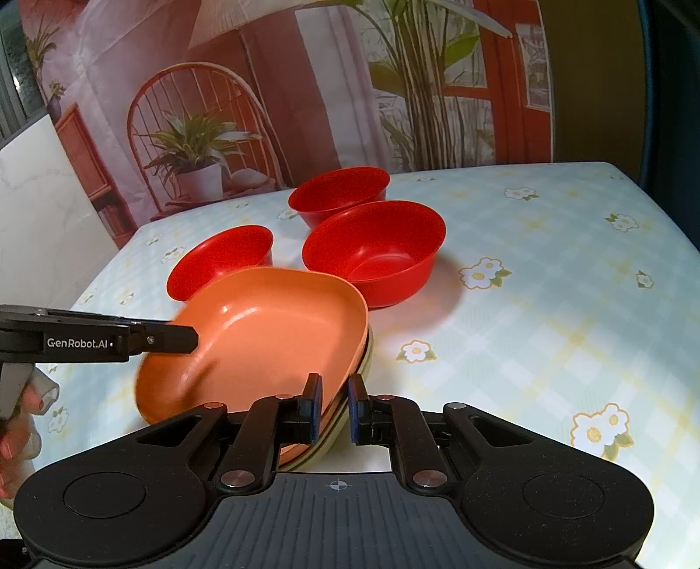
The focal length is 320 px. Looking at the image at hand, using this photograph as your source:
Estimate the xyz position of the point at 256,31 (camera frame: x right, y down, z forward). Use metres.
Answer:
(-0.136, -0.474, 0.404)

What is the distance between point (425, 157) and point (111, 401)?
58.1 centimetres

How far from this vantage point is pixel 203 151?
0.615m

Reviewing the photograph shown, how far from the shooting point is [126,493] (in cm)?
4.5

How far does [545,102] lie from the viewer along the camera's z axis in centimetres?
36.6

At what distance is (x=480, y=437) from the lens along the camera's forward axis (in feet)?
0.224

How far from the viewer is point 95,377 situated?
300 mm

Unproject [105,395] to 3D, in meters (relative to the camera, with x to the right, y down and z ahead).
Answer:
(-0.243, 0.094, 0.274)

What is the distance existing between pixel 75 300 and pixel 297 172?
1.000 metres

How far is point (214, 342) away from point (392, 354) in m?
0.125

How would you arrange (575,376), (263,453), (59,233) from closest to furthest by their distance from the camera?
(263,453), (575,376), (59,233)

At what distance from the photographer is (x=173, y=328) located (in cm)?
18.1

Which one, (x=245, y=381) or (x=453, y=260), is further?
(x=453, y=260)

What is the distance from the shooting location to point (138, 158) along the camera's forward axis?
0.659m

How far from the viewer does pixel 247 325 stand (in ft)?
0.724

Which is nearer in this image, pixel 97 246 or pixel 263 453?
pixel 263 453

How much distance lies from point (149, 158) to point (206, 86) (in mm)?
266

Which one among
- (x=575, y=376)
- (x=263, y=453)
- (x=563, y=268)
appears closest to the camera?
(x=263, y=453)

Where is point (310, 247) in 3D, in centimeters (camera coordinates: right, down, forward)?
(-2.2, -5.0, 27.7)

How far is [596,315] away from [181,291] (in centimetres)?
36.9

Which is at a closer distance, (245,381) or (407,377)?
(245,381)

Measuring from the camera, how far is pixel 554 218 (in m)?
0.290

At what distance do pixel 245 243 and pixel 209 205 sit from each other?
328 mm
